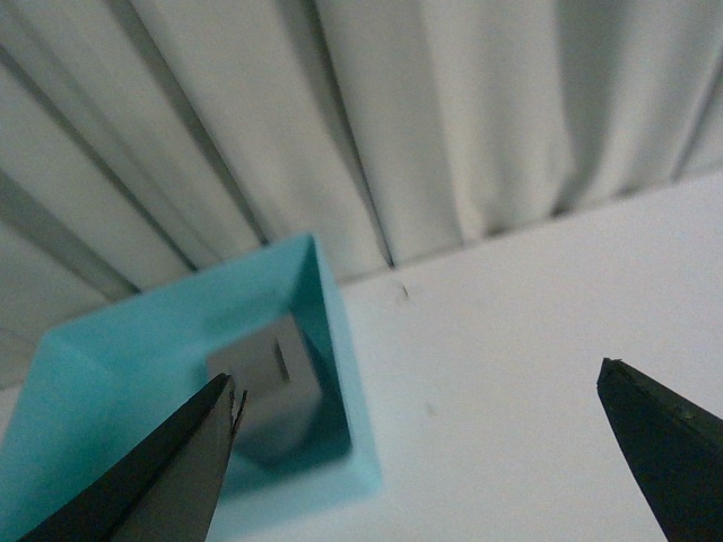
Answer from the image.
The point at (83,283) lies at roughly 47cm from the camera.
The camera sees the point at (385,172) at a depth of 40cm.
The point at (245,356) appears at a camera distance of 40cm.
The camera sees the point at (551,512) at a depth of 33cm.
